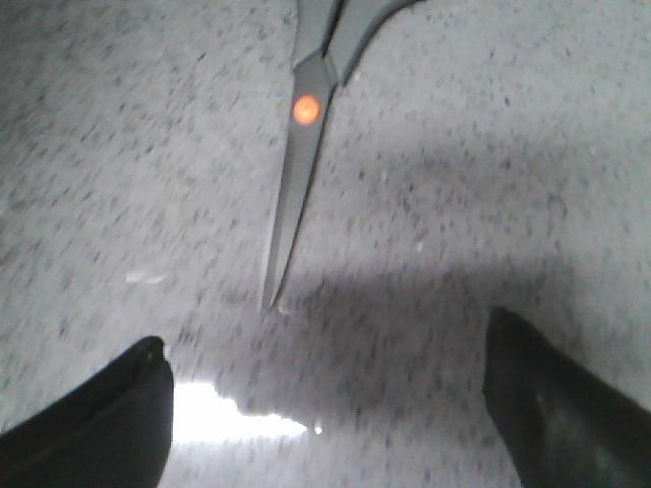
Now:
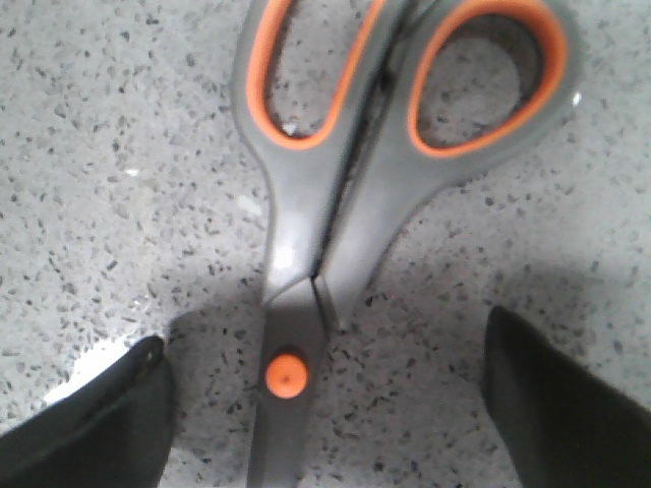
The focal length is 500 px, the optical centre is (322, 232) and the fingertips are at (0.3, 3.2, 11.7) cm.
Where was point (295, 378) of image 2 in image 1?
[312, 109]
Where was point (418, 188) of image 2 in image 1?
out of view
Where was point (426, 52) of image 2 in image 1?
out of view
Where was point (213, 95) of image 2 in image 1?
out of view
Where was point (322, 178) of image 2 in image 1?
out of view
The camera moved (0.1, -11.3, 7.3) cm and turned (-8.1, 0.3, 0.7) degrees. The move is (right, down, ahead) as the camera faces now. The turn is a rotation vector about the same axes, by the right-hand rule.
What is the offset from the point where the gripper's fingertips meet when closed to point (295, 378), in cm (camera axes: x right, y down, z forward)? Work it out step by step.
Match in image 1: (312, 109)
Lens distortion: small
With the camera's turn undone = (312, 109) rotated by (8.1, -0.3, -0.7) degrees = (307, 31)
Parallax in y = 31 - 378 = -347 px
Pixels from centre = 31 - 232 = -201 px
Depth = (focal length * move down - pixels from centre * move ahead) / parallax = (500 * (-11.3) - (-201) * 7.3) / (-347) = (-5650 - (-1467.3)) / (-347) = -4182.7 / (-347) = 12.1 cm
Right of the camera = (x - centre x) * depth / focal length = (295 - 322) * 12.1 / 500 = -0.7 cm
Down from the camera = (y - centre y) * depth / focal length = (378 - 232) * 12.1 / 500 = 3.5 cm
Offset = (right, down, depth) - fingertips = (-0.7, 3.5, 12.1) - (0.3, 3.2, 11.7) = (-1.0, 0.3, 0.4) cm
Between the fingers? yes
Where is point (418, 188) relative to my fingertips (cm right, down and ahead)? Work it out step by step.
Match in image 1: out of view, so can't triangulate
Depth by eye ≈ 12.1 cm
Right of the camera = (x - centre x) * depth / focal length = (418 - 322) * 12.1 / 500 = 2.3 cm
Down from the camera = (y - centre y) * depth / focal length = (188 - 232) * 12.1 / 500 = -1.1 cm
Offset = (right, down, depth) - fingertips = (2.3, -1.1, 12.1) - (0.3, 3.2, 11.7) = (2.0, -4.3, 0.4) cm
Between the fingers? no
